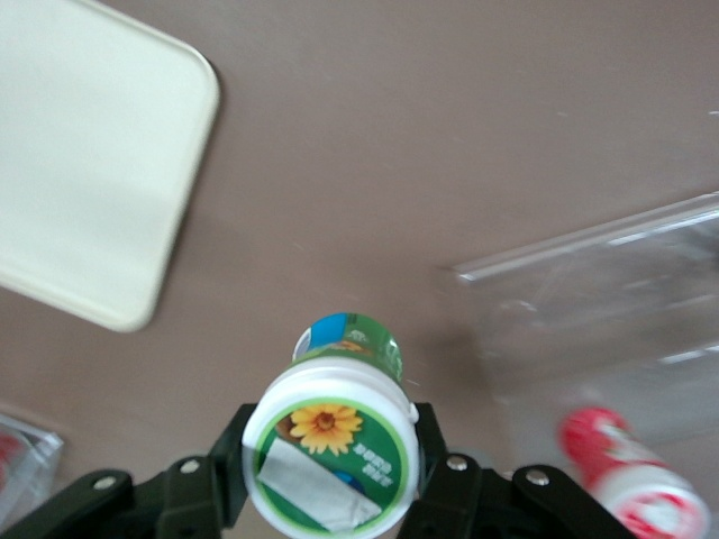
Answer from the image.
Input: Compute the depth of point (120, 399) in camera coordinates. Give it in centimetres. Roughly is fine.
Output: About 45cm from the camera.
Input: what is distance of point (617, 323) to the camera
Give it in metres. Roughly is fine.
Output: 0.40m.
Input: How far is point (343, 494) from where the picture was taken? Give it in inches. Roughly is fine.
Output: Depth: 5in.
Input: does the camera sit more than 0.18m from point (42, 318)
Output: yes
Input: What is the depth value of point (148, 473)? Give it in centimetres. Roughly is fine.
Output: Estimated at 48cm.
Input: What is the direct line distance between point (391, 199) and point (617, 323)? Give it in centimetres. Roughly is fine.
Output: That's roughly 24cm.
